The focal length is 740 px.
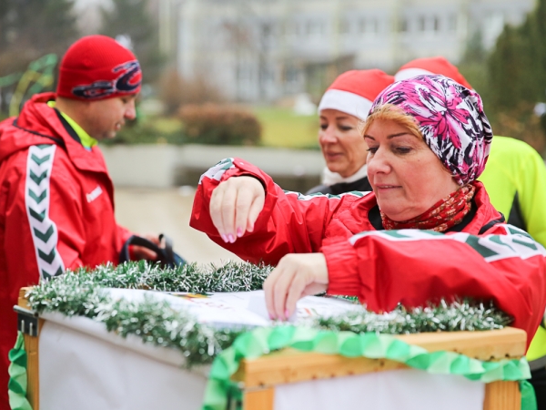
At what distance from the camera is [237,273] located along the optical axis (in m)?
1.88

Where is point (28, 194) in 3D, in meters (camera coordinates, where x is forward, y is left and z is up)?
(2.98, 0.98, 0.04)

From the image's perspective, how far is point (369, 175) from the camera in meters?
1.84

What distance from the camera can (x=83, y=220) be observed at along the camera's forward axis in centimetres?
319

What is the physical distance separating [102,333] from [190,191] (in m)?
16.5

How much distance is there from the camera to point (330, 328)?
1.39 meters

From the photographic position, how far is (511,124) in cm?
1719

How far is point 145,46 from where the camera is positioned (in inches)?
968

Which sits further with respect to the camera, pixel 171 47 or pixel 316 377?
pixel 171 47

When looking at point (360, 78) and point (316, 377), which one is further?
point (360, 78)

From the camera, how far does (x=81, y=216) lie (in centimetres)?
316

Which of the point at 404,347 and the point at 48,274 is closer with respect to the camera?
the point at 404,347

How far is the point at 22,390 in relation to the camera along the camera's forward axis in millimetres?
1810

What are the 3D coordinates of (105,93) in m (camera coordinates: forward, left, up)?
(3.53, 0.80, 0.53)

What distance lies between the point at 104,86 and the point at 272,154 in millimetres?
16078

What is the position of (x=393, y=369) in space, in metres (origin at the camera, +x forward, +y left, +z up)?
(1.40, -0.23, -0.31)

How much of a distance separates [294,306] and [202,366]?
0.81 feet

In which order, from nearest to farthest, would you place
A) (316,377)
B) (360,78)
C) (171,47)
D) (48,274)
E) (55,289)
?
(316,377) < (55,289) < (48,274) < (360,78) < (171,47)

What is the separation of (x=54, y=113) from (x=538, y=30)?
617 inches

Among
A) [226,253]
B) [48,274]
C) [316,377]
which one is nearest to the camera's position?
[316,377]

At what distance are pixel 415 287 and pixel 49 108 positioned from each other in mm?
2399

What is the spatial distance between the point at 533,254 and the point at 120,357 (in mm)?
904

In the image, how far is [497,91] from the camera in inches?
691
